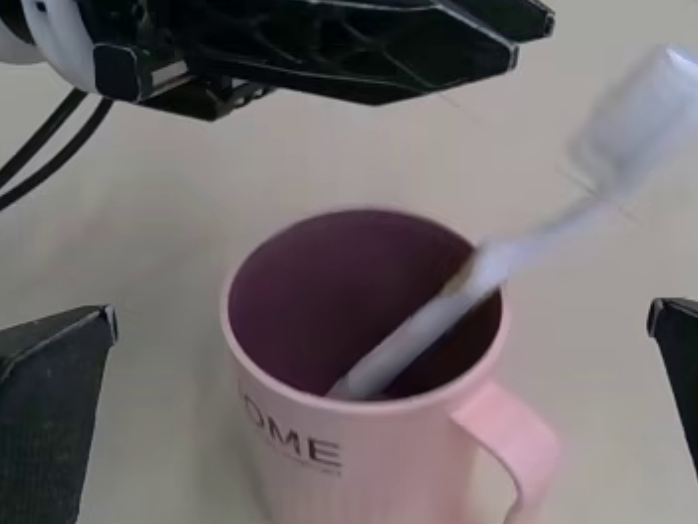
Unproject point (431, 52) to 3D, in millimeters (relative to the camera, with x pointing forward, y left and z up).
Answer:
(161, -17, 43)

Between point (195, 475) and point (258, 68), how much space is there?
6.71 inches

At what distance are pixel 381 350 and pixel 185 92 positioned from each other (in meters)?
0.091

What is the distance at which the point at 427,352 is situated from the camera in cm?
23.9

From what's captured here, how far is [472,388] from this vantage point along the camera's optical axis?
0.199 metres

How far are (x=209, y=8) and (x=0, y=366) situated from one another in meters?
0.122

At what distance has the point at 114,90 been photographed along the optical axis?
0.190 meters

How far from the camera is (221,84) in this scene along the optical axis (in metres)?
0.201

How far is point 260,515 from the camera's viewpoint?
0.923 feet

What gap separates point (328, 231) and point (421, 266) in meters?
0.031

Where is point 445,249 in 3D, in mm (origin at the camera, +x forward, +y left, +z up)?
(234, -28, 4)

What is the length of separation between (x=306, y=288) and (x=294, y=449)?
0.056m

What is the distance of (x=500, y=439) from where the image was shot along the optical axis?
0.646 ft

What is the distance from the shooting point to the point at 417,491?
0.733ft

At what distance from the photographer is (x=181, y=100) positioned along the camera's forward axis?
0.203 m

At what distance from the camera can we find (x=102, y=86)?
0.192 m

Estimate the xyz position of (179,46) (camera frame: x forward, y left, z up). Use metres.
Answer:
(0.189, 0.041, 0.052)
